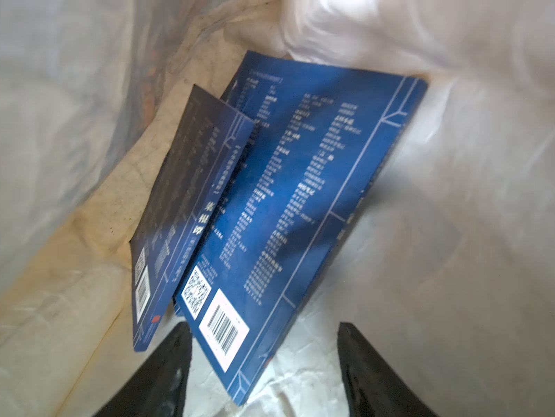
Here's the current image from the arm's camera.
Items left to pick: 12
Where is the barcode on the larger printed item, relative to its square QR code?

The barcode is right next to the QR code.

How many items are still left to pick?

There are 12 items left to pick.

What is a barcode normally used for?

Identifying a product when scanned

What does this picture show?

Two dark blue printed items that look like books or booklets lie partly overlapping on a pale, crinkled surface, with two dark gripper fingers at the bottom edge.

Compute the depth of the surface at (461, 356) in camera coordinates. Give it in centimetres. Format: JSON

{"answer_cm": 10.6}

